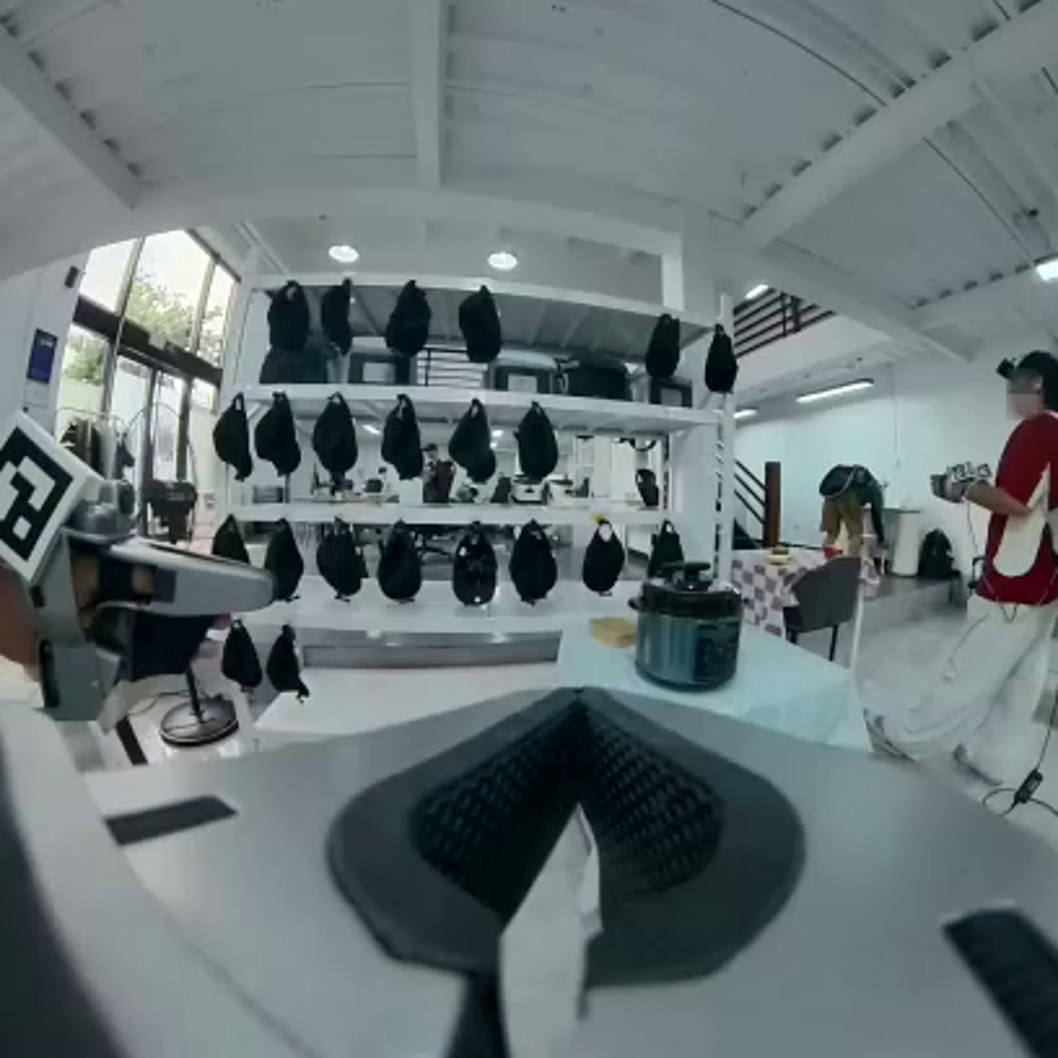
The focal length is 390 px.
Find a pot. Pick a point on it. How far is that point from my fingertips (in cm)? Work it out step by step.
Where the fingertips would meet: pixel (565, 685), depth ≈ 10.7 cm
Pot: pixel (688, 613), depth ≈ 82.3 cm
Ahead = object depth - fingertip depth = 82.3 - 10.7 = 71.6 cm
Right of the fingertips ≈ 22.4 cm
Down from the fingertips ≈ 19.0 cm
Total distance = sqrt(ahead^2 + right^2 + down^2) = sqrt(71.6^2 + 22.4^2 + 19.0^2) = 77.4 cm
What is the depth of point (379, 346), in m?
1.36
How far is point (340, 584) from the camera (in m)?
1.15
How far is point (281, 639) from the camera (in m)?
1.12
